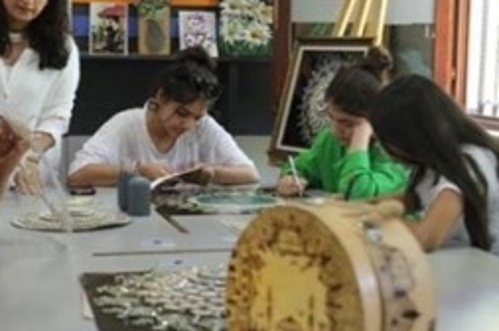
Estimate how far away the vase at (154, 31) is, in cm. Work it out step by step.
Endpoints: (154, 8), (154, 56)
Actual span ≈ 25.9 cm
Span in pixels = 56 − 8 = 48 px
Focal length ≈ 960 px
Depth = focal length × actual span / span in pixels = 960 × 25.9 / 48 = 518.0 cm
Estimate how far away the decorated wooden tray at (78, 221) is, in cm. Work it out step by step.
Endpoints: (11, 221), (128, 217)
Actual span ≈ 31.0 cm
Span in pixels = √((128 − 11)² + (221 − 217)²) = 117 px
Depth = focal length × actual span / span in pixels = 960 × 31.0 / 117 = 254.4 cm
